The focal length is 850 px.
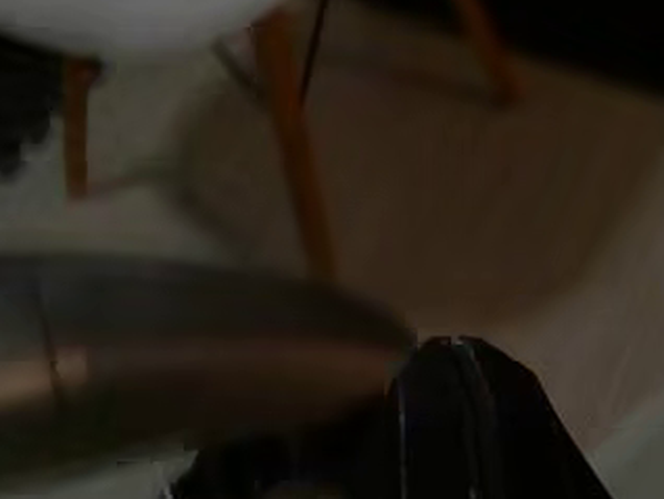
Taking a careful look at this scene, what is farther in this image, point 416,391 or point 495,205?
point 495,205

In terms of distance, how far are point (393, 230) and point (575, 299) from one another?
0.675 feet

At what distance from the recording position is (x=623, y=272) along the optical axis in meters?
0.860

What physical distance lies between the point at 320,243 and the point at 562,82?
0.400 m

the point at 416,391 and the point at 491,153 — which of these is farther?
the point at 491,153

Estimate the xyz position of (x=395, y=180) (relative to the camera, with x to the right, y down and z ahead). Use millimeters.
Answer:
(72, -78, 948)

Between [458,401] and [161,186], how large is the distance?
922 mm

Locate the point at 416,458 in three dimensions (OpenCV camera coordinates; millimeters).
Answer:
(8, 20, 81)

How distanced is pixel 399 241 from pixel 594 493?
82.9 cm

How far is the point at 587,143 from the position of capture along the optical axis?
951 mm

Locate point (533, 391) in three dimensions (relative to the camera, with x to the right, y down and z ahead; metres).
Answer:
(0.022, 0.015, 0.091)

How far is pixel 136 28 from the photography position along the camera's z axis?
1.647 feet

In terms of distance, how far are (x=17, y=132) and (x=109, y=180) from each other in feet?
0.395

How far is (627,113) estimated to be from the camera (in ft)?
3.140

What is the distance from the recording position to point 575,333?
32.69 inches

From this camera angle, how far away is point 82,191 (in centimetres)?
99.3

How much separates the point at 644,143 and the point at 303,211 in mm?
436

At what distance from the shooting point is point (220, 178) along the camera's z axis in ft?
3.203

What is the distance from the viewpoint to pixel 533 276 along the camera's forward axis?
0.867m

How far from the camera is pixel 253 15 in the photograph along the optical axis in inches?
20.27

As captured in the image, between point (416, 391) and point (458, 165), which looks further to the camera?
point (458, 165)
